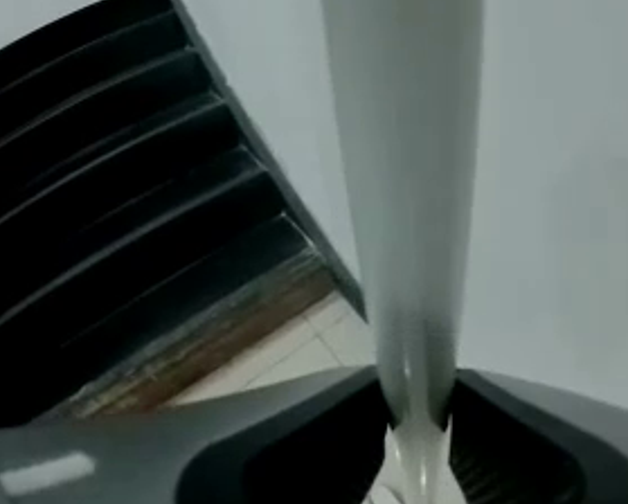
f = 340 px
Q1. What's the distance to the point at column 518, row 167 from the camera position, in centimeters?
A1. approximately 23.6 centimeters

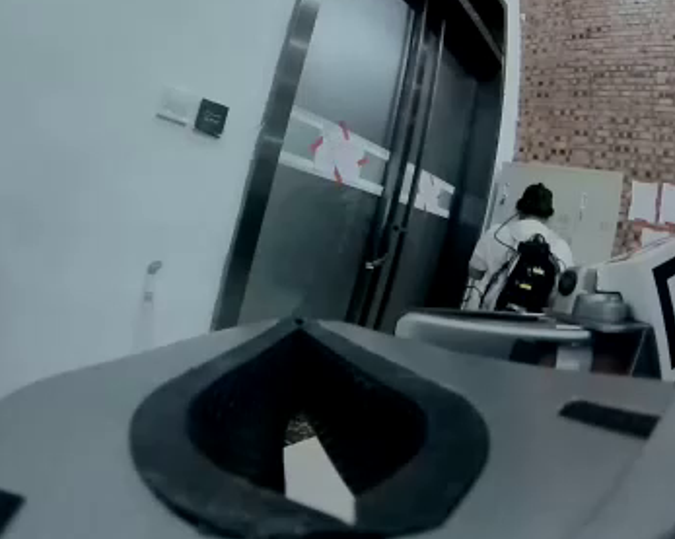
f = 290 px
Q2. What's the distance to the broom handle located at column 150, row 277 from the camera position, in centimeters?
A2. approximately 72.6 centimeters

